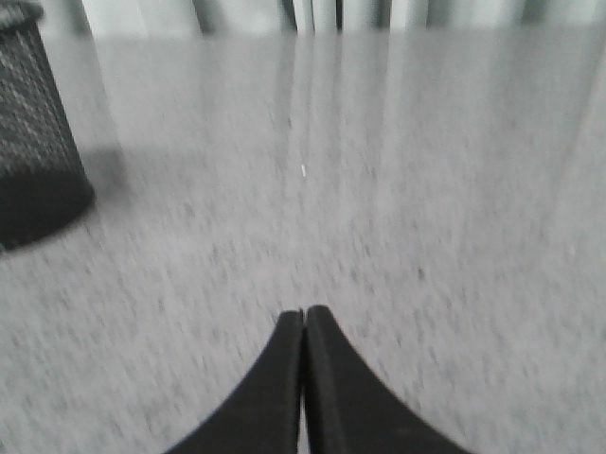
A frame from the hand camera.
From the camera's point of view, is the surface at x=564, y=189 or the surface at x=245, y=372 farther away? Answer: the surface at x=564, y=189
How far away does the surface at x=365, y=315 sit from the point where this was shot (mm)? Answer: 190 millimeters
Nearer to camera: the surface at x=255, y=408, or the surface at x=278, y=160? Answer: the surface at x=255, y=408
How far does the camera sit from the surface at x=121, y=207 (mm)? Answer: 259 millimeters
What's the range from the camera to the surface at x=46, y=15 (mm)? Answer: 553 millimeters
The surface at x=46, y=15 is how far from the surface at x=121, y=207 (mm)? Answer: 427 millimeters
